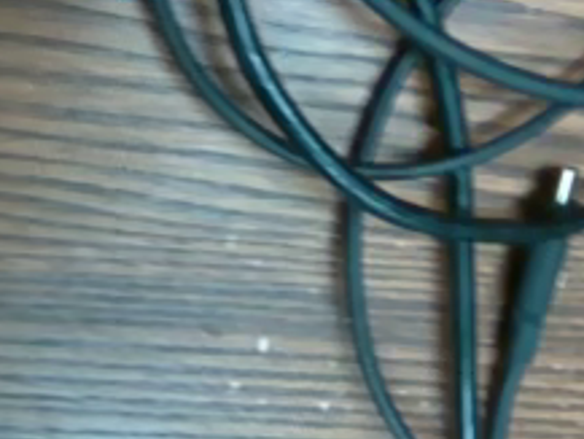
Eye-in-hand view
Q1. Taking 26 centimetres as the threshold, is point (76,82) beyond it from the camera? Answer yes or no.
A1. no

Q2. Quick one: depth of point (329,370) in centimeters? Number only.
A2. 18.1

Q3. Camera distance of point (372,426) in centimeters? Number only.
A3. 18.7

